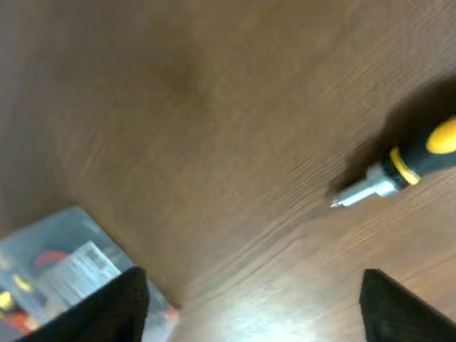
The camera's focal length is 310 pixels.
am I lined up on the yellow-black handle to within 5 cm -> no
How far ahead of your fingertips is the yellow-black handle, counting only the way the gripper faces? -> 8 cm
